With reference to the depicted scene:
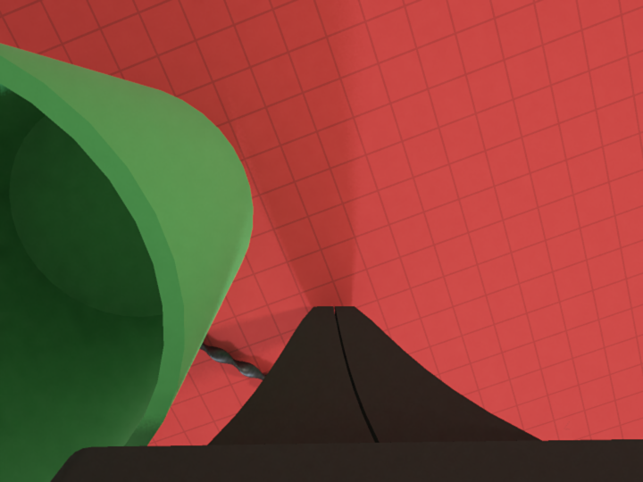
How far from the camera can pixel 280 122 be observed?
0.419ft

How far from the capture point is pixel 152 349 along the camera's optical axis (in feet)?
0.37

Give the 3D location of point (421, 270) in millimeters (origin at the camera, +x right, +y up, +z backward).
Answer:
(35, -10, -142)

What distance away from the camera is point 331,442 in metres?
0.06

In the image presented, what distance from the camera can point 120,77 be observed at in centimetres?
12.3

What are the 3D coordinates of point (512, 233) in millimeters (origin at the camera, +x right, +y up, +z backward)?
(66, 3, -140)

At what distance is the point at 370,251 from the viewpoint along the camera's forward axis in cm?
14.0

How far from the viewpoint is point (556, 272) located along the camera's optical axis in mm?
144

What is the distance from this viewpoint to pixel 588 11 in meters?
0.12

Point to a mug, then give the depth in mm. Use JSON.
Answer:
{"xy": [101, 259], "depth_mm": 133}

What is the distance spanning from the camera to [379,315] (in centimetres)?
14.6
